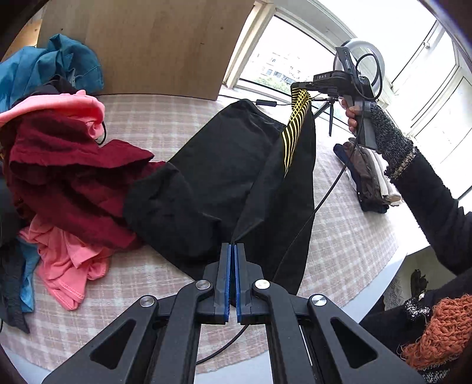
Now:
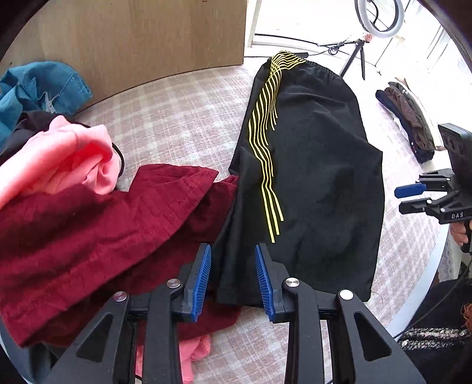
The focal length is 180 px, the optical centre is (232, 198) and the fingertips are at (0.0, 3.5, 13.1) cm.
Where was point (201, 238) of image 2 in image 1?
[129, 189]
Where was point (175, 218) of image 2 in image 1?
[116, 161]
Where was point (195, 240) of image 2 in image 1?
[125, 189]
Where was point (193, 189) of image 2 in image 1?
[133, 154]
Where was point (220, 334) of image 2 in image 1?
[115, 267]
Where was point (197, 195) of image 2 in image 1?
[134, 157]
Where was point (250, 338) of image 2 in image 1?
[136, 280]
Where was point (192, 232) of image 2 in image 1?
[126, 182]
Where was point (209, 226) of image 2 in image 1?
[135, 181]
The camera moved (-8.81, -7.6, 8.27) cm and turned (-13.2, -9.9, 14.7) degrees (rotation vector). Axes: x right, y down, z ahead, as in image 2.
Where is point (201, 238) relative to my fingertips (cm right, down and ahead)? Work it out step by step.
In image 1: (129, 189)
Lens distortion: significant, but it mostly cancels in the depth
With the camera's turn undone = (129, 189) rotated by (13.2, 9.9, -14.7) degrees = (161, 171)
Parallax in y = 171 - 238 = -67 px
Pixels from centre = 171 - 198 = -27 px
Depth = (focal length × move down - pixels from centre × move ahead) / parallax = (180 × (-7.6) - (-27) × 8.27) / (-67) = (-1368 - (-223.29)) / (-67) = -1144.71 / (-67) = 17.1 cm
Right of the camera = (x - centre x) × depth / focal length = (201 - 232) × 17.1 / 180 = -2.9 cm
Down from the camera = (y - centre y) × depth / focal length = (238 - 198) × 17.1 / 180 = 3.8 cm
Offset = (right, down, depth) - fingertips = (-2.9, 3.8, 17.1) - (0.0, 3.5, 13.1) = (-2.9, 0.3, 4.0) cm
Between the fingers? no
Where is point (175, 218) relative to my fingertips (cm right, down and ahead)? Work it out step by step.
In image 1: (116, 161)
Lens distortion: significant, but it mostly cancels in the depth
With the camera's turn undone = (116, 161) rotated by (13.2, 9.9, -14.7) degrees = (141, 148)
Parallax in y = 148 - 218 = -70 px
Pixels from centre = 148 - 198 = -50 px
Depth = (focal length × move down - pixels from centre × move ahead) / parallax = (180 × (-7.6) - (-50) × 8.27) / (-70) = (-1368 - (-413.5)) / (-70) = -954.5 / (-70) = 13.6 cm
Right of the camera ≈ -4.5 cm
Down from the camera ≈ 1.6 cm
Offset = (right, down, depth) - fingertips = (-4.5, 1.6, 13.6) - (0.0, 3.5, 13.1) = (-4.5, -1.9, 0.5) cm
Between the fingers? maybe
